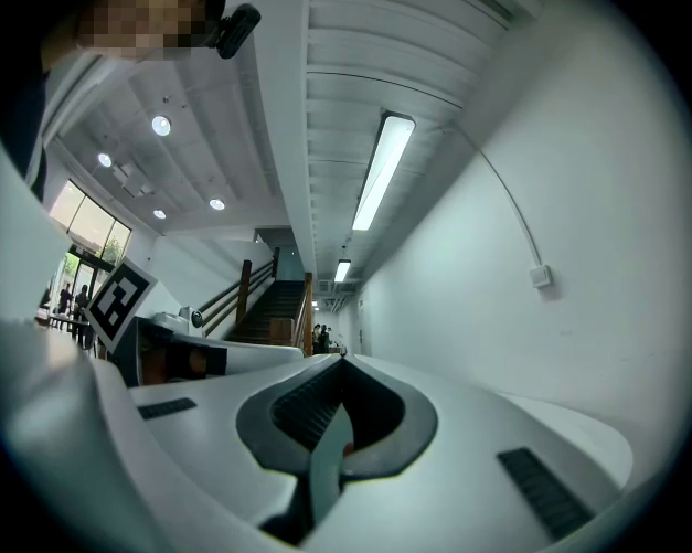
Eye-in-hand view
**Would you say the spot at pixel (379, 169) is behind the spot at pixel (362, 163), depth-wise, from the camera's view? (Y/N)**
N

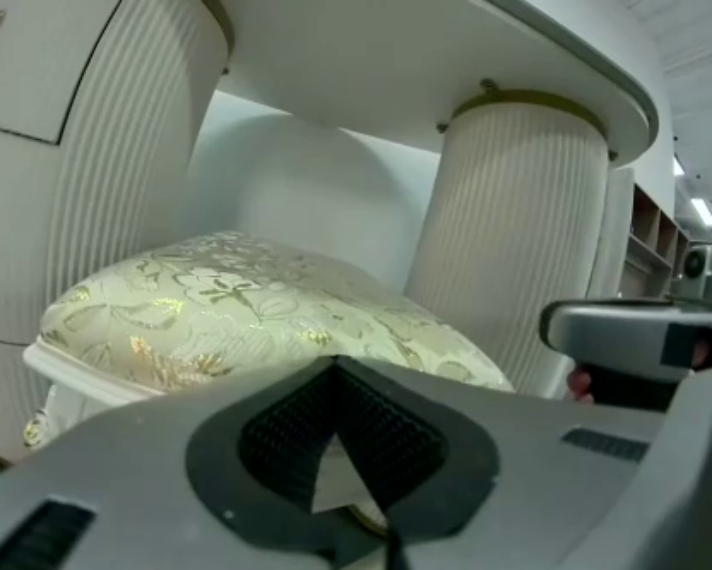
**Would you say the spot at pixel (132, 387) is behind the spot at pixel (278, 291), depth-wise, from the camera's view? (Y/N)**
N

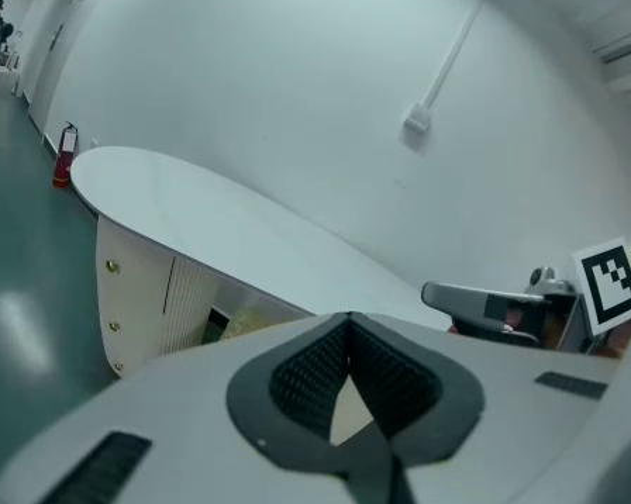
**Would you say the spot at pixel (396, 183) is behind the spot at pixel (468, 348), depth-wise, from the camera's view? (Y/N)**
Y

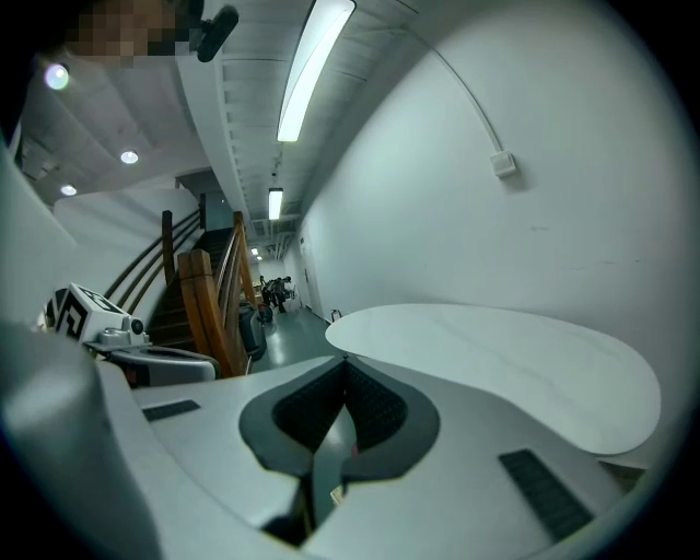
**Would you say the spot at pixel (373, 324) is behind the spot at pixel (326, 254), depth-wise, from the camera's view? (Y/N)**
N

